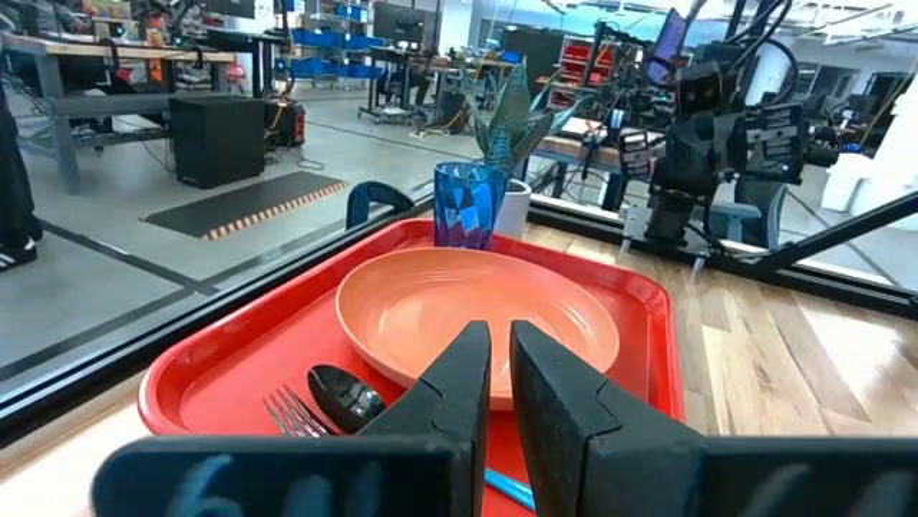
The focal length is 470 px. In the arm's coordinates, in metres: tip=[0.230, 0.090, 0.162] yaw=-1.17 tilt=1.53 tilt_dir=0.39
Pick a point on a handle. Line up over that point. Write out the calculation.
Handle: at (514, 488)
Where the gripper would land: below the image
Gap right in the image ≈ 0.043 m
Gap up in the image ≈ 0.114 m
Image right, in the arm's axes = (cos(yaw), sin(yaw)) = (cos(-1.17), sin(-1.17)) = (0.390, -0.921)
Image up, in the arm's axes = (-sin(yaw), cos(yaw)) = (0.921, 0.390)
Move = gap right × image right + gap up × image up = 0.043 × (0.390, -0.921) + 0.114 × (0.921, 0.390) = (0.122, 0.005) m
New position = tip + move = (0.230, 0.090) + (0.122, 0.005) = (0.352, 0.095) m
Distance to move = √(0.122² + 0.005²) = 0.122 m
Lined up before the move (within 0.02 m)? 0.122 ≥ 0.02, so no
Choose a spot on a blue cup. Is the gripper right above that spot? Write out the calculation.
Blue cup: at (469, 184)
Where the gripper would land: below the image
Gap right in the image ≈ 0.006 m
Gap up in the image ≈ 0.418 m
Image right, in the arm's axes = (cos(yaw), sin(yaw)) = (cos(-1.17), sin(-1.17)) = (0.390, -0.921)
Image up, in the arm's axes = (-sin(yaw), cos(yaw)) = (0.921, 0.390)
Move = gap right × image right + gap up × image up = 0.006 × (0.390, -0.921) + 0.418 × (0.921, 0.390) = (0.387, 0.157) m
New position = tip + move = (0.230, 0.090) + (0.387, 0.157) = (0.617, 0.247) m
Distance to move = √(0.387² + 0.157²) = 0.418 m
Lined up (within 0.02 m)? 0.418 ≥ 0.02, so no
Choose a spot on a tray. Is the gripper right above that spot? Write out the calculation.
Tray: at (256, 351)
Where the gripper would land: below the image
Gap right in the image ≈ -0.155 m
Gap up in the image ≈ 0.220 m
Image right, in the arm's axes = (cos(yaw), sin(yaw)) = (cos(-1.17), sin(-1.17)) = (0.390, -0.921)
Image up, in the arm's axes = (-sin(yaw), cos(yaw)) = (0.921, 0.390)
Move = gap right × image right + gap up × image up = -0.155 × (0.390, -0.921) + 0.220 × (0.921, 0.390) = (0.142, 0.229) m
New position = tip + move = (0.230, 0.090) + (0.142, 0.229) = (0.372, 0.319) m
Distance to move = √(0.142² + 0.229²) = 0.269 m
Lined up (within 0.02 m)? 0.269 ≥ 0.02, so no
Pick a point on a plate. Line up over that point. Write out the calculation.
Plate: at (416, 292)
Where the gripper would land: below the image
Gap right in the image ≈ -0.038 m
Gap up in the image ≈ 0.334 m
Image right, in the arm's axes = (cos(yaw), sin(yaw)) = (cos(-1.17), sin(-1.17)) = (0.390, -0.921)
Image up, in the arm's axes = (-sin(yaw), cos(yaw)) = (0.921, 0.390)
Move = gap right × image right + gap up × image up = -0.038 × (0.390, -0.921) + 0.334 × (0.921, 0.390) = (0.293, 0.165) m
New position = tip + move = (0.230, 0.090) + (0.293, 0.165) = (0.523, 0.255) m
Distance to move = √(0.293² + 0.165²) = 0.336 m
Lined up before the move (within 0.02 m)? 0.336 ≥ 0.02, so no
